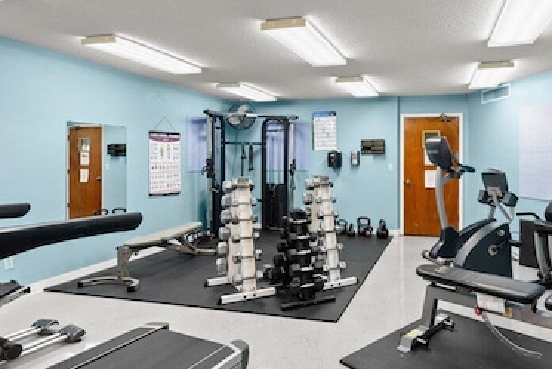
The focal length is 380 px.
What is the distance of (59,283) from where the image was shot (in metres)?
4.64

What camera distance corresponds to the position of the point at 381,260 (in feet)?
16.6

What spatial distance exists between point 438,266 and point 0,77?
442 centimetres

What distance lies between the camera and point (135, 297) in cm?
409

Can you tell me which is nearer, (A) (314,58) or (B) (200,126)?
(A) (314,58)

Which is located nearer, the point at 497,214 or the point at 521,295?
the point at 521,295

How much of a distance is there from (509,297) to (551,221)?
2197mm

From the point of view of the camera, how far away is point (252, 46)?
12.8 ft

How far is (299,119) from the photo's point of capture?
7309 mm

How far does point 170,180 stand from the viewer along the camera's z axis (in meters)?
6.34

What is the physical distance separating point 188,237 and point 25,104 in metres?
2.68

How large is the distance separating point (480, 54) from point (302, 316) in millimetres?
3223

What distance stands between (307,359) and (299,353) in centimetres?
10

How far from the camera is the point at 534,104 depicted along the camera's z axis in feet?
14.6

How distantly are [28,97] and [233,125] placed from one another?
3.22 metres

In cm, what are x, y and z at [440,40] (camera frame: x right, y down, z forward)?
(161, -141, 336)

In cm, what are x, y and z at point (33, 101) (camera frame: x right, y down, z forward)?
(-247, -90, 442)

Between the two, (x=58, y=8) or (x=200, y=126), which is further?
(x=200, y=126)

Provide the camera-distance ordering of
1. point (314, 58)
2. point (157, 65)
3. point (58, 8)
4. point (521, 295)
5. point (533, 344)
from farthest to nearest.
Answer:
point (157, 65) → point (314, 58) → point (58, 8) → point (533, 344) → point (521, 295)

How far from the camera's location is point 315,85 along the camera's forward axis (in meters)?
5.70

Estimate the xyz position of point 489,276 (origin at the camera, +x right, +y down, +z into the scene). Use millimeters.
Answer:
(1486, 635, 2461)

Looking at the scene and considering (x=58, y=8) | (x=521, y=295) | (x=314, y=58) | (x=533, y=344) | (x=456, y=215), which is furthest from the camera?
(x=456, y=215)

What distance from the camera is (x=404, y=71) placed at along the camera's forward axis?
4.63 m
